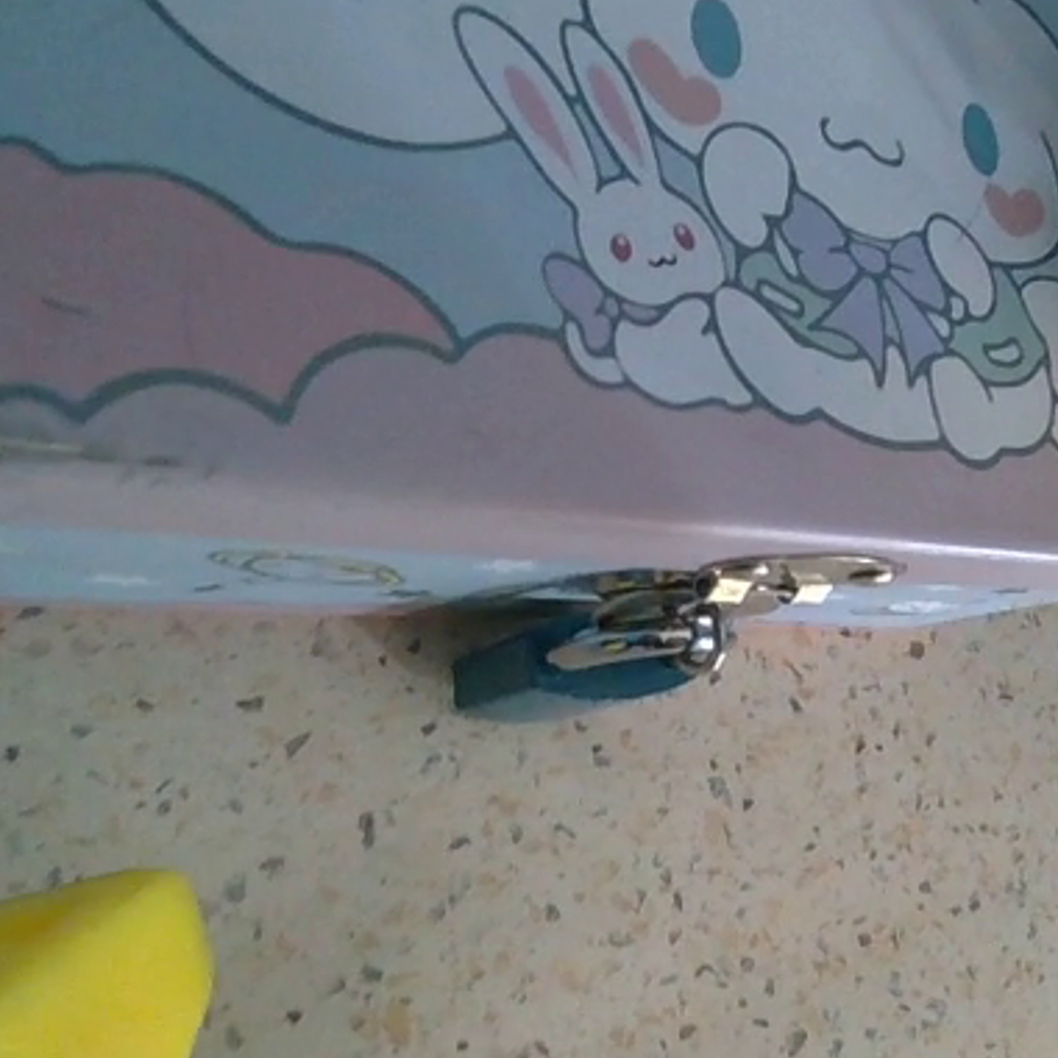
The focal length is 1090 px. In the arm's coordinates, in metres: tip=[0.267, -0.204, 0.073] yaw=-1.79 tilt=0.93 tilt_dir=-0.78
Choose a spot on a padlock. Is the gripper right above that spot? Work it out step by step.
Padlock: at (544, 666)
Going straight down, the gripper lands at: (432, 898)
Gap right in the image ≈ 0.002 m
Gap up in the image ≈ 0.028 m
Image right, in the arm's axes = (cos(yaw), sin(yaw)) = (cos(-1.79), sin(-1.79)) = (-0.217, -0.976)
Image up, in the arm's axes = (-sin(yaw), cos(yaw)) = (0.976, -0.217)
Move = gap right × image right + gap up × image up = 0.002 × (-0.217, -0.976) + 0.028 × (0.976, -0.217) = (0.027, -0.008) m
Goal = tip + move = (0.267, -0.204) + (0.027, -0.008) = (0.294, -0.212) m
Distance to move = √(0.027² + (-0.008)²) = 0.028 m
Lined up (within 0.02 m)? 0.028 ≥ 0.02, so no
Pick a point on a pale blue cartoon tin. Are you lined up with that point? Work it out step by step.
Pale blue cartoon tin: at (496, 235)
Going straight down, the gripper lands at: (432, 898)
Gap right in the image ≈ -0.029 m, ignoring height (the point only appears right of the landing spot because of the viewpoint)
Gap up in the image ≈ 0.052 m
Image right, in the arm's axes = (cos(yaw), sin(yaw)) = (cos(-1.79), sin(-1.79)) = (-0.217, -0.976)
Image up, in the arm's axes = (-sin(yaw), cos(yaw)) = (0.976, -0.217)
Move = gap right × image right + gap up × image up = -0.029 × (-0.217, -0.976) + 0.052 × (0.976, -0.217) = (0.057, 0.017) m
Goal = tip + move = (0.267, -0.204) + (0.057, 0.017) = (0.324, -0.187) m
Distance to move = √(0.057² + 0.017²) = 0.059 m
Lined up (within 0.02 m)? 0.059 ≥ 0.02, so no
